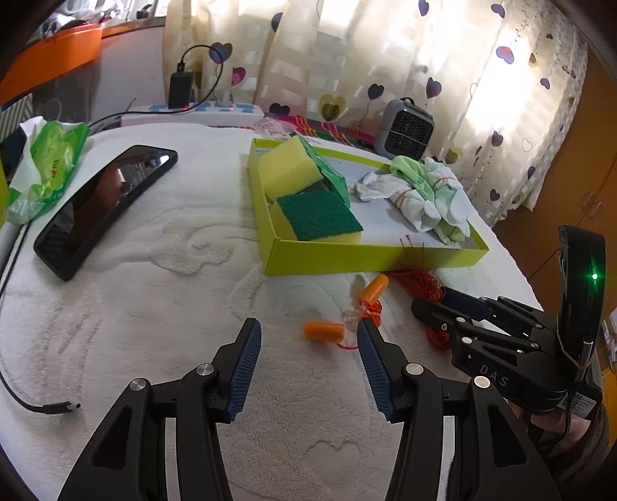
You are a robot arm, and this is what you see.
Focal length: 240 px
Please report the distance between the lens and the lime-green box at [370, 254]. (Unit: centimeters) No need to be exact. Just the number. 16
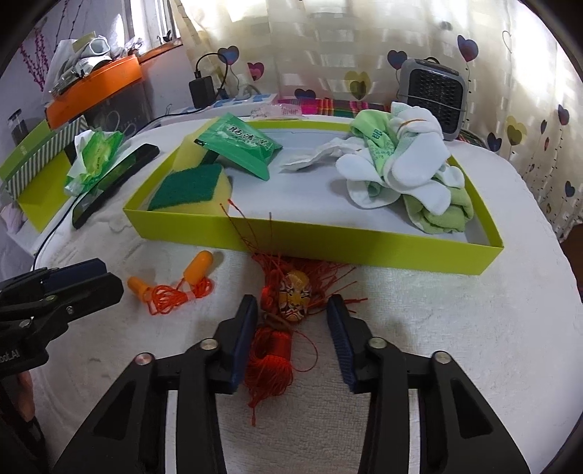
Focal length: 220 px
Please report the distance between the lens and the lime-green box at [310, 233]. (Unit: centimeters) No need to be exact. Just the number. 12
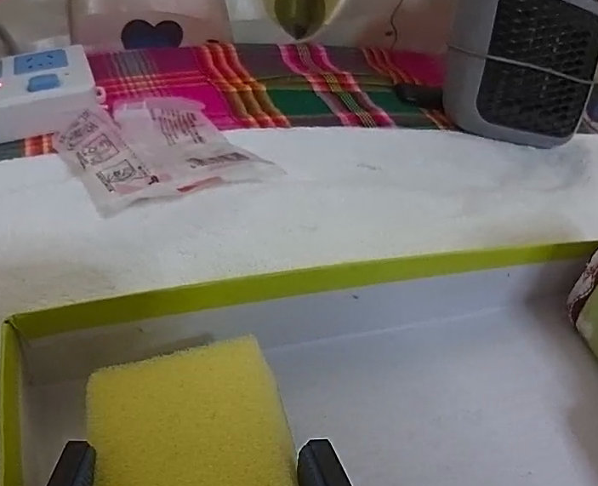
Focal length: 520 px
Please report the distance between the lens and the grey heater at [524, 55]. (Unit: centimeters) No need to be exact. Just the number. 31
